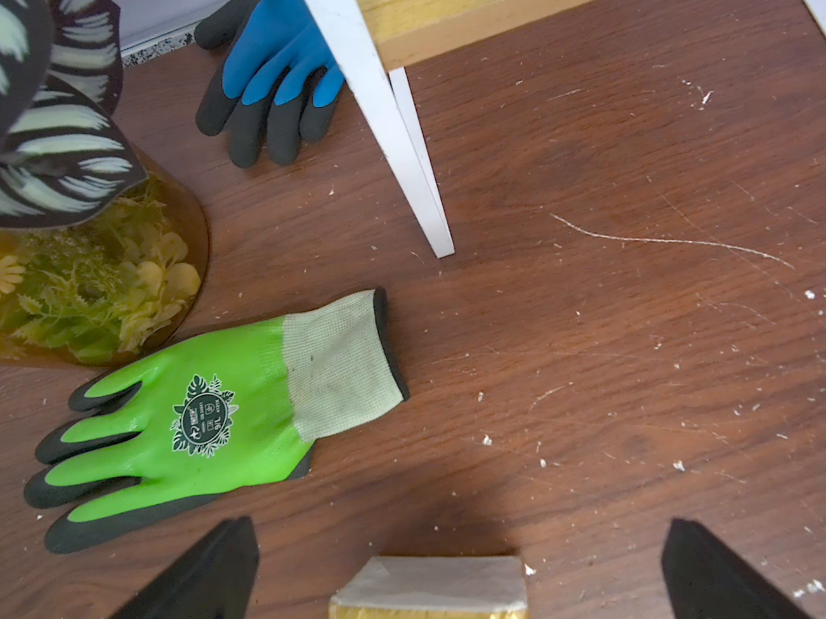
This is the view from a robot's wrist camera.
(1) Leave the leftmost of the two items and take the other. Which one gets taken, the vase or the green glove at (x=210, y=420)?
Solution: the green glove
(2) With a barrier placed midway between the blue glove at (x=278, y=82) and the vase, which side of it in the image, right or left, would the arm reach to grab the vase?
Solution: left
